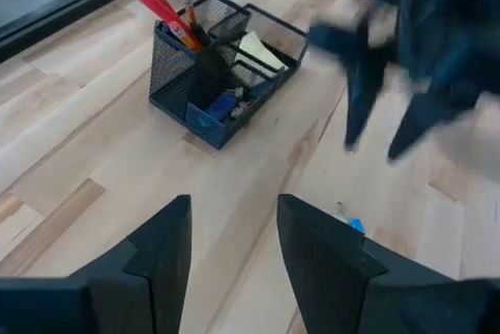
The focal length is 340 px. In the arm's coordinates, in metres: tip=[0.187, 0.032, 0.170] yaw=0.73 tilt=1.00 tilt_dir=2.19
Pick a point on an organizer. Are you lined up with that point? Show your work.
Organizer: pixel (194, 76)
Going straight down, the gripper lands at: (181, 317)
Error right in the image ≈ 0.000 m
Error up in the image ≈ 0.212 m
Image right, in the arm's axes = (cos(yaw), sin(yaw)) = (cos(0.73), sin(0.73)) = (0.745, 0.667)
Image up, in the arm's axes = (-sin(yaw), cos(yaw)) = (-0.667, 0.745)
Move = error right × image right + error up × image up = 0.000 × (0.745, 0.667) + 0.212 × (-0.667, 0.745) = (-0.141, 0.158) m
Goal = tip + move = (0.187, 0.032) + (-0.141, 0.158) = (0.046, 0.190) m
Length of the move = √((-0.141)² + 0.158²) = 0.212 m
Lined up (within 0.02 m)? 0.212 ≥ 0.02, so no
